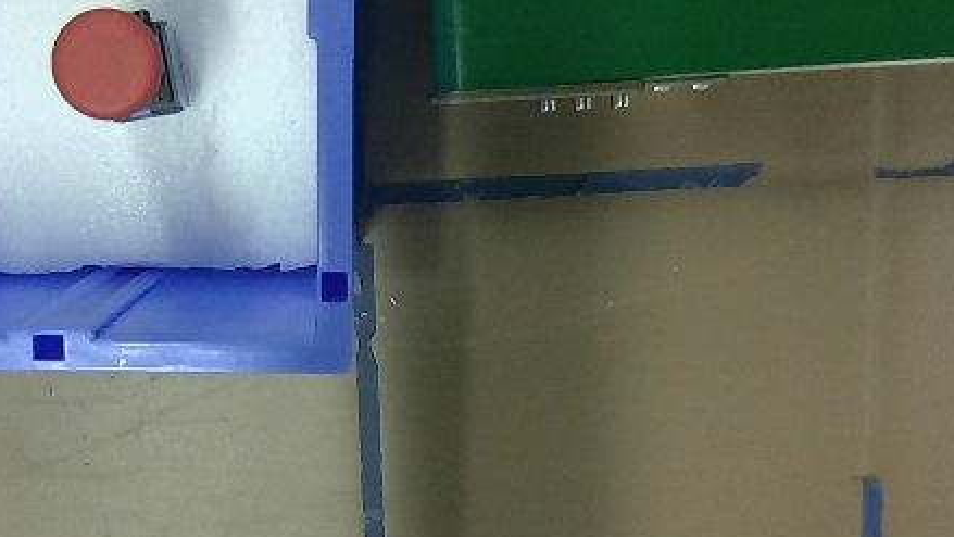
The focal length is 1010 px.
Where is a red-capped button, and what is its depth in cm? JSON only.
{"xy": [107, 55], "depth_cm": 35.8}
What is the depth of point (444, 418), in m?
0.481
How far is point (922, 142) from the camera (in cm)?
45.9
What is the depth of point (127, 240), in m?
0.450
